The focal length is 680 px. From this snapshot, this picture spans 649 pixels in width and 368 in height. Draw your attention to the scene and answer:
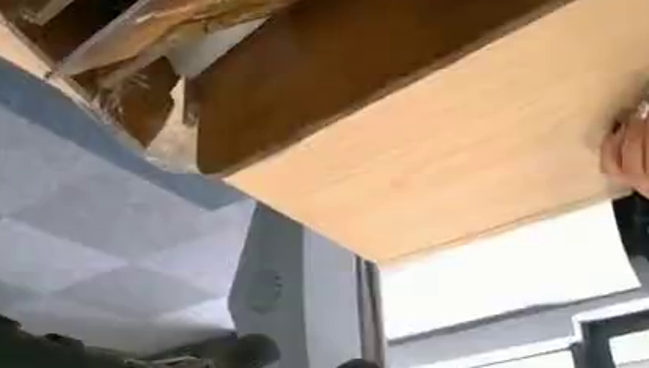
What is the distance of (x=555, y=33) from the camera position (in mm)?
371

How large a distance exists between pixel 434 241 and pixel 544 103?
0.222 m

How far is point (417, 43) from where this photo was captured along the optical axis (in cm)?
16.6

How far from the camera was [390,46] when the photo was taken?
17.2 cm

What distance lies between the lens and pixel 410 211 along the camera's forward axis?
1.847 feet

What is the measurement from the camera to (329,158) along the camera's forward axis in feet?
1.563

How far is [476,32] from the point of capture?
154mm

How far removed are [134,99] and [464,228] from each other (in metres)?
0.445

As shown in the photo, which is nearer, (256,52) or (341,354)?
(256,52)

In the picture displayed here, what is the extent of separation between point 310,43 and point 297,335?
119.4 centimetres

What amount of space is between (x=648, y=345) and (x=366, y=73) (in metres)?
3.987

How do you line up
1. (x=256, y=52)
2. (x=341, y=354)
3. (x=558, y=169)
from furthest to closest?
(x=341, y=354), (x=558, y=169), (x=256, y=52)

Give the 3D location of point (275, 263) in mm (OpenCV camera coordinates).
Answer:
(-101, 170, 1447)

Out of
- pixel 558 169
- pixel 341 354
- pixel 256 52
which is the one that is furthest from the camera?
pixel 341 354

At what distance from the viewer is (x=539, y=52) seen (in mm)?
385

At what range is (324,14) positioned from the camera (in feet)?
0.642

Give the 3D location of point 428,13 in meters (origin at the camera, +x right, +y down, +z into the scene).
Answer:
(0.026, -0.041, 0.168)

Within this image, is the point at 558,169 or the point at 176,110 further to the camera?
the point at 558,169

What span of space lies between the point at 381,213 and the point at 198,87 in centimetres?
34.9

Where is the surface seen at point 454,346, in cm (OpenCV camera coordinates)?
(74.9, 93.2, 381.5)

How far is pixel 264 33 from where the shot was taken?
21.2cm

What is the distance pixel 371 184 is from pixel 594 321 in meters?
3.521
